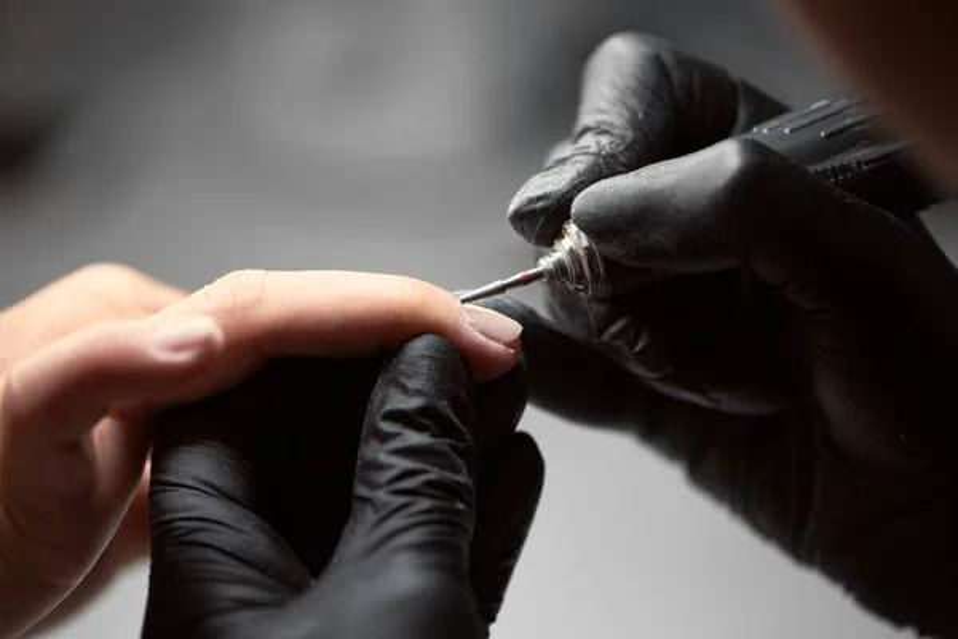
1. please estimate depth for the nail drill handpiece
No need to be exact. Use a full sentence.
The distance between the lens and the nail drill handpiece is 28 cm.
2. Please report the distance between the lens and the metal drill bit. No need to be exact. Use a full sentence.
Judging by eye, the metal drill bit is 27 cm from the camera.
